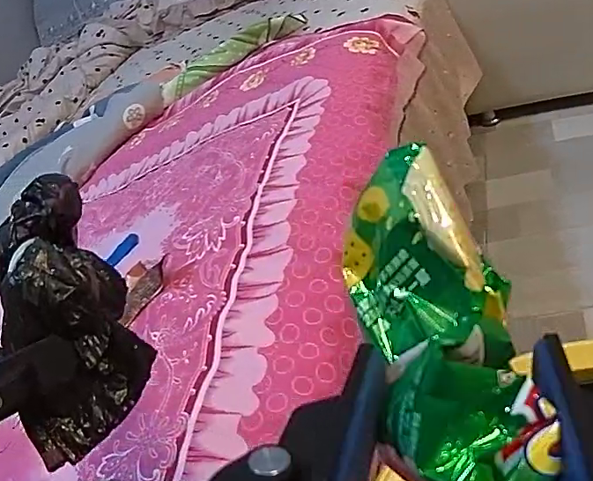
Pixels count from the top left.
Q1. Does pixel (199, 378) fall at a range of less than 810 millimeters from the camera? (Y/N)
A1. Y.

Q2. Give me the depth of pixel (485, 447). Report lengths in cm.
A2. 9.2 centimeters.

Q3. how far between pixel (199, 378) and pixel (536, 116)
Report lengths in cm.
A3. 116.4 centimeters.

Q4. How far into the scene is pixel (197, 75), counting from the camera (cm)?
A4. 97.8 centimeters.

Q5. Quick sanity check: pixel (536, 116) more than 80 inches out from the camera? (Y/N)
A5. N.

